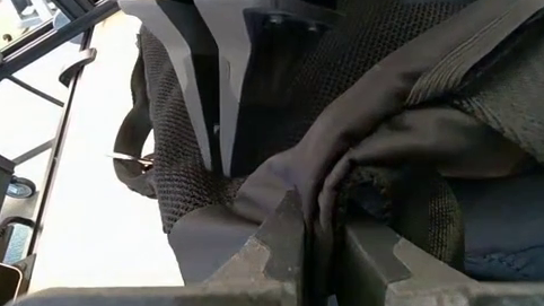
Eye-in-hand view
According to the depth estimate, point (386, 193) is 3.7 inches from the camera.
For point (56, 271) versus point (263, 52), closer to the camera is point (263, 52).
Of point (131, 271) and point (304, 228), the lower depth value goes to point (304, 228).
